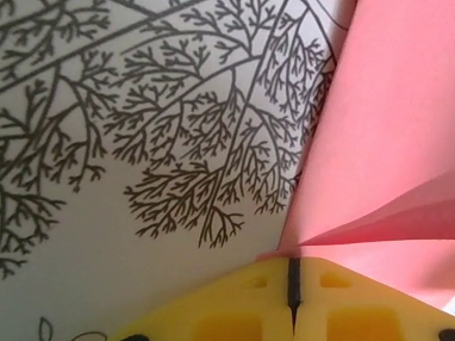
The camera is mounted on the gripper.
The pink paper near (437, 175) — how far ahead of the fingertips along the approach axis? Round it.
0.03 m
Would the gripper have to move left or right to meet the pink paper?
Right
